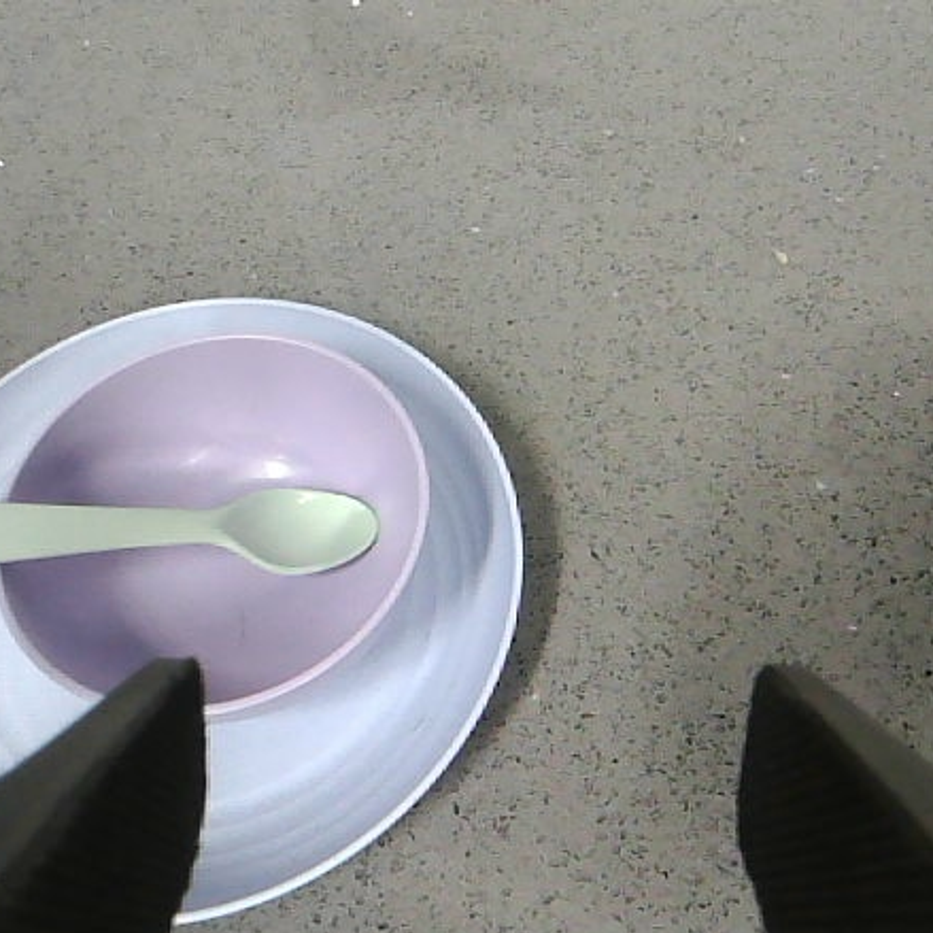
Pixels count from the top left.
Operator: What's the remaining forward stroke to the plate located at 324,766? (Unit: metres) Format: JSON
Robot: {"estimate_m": 0.179}
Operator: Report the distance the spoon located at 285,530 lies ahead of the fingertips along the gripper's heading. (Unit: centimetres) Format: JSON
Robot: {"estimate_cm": 23.1}
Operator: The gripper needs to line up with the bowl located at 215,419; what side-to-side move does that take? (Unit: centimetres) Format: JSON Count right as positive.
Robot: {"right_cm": -9.4}
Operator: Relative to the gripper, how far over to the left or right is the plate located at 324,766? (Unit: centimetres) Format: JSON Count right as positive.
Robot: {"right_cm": -4.8}
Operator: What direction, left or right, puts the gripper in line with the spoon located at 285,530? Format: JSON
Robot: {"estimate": "left"}
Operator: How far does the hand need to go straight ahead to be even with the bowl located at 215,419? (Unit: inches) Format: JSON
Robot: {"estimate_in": 10.5}
